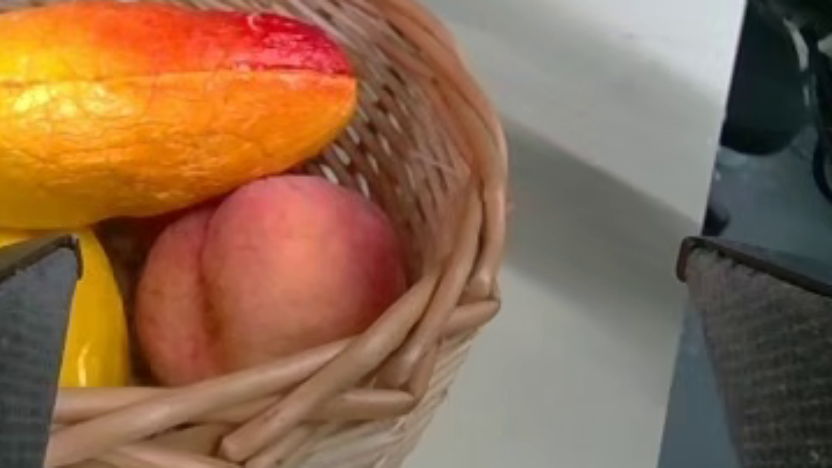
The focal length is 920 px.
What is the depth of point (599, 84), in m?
0.442
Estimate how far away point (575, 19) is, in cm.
49.3
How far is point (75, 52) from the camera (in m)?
0.194
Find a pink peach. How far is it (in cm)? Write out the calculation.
Position in the image: (265, 293)
Edges: (136, 315), (393, 229)
Size in pixels = √((393 - 136)² + (315 - 229)²) = 271 px
Real size ≈ 6.6 cm
Depth = focal length × real size / size in pixels = 920 × 6.6 / 271 = 22.4 cm
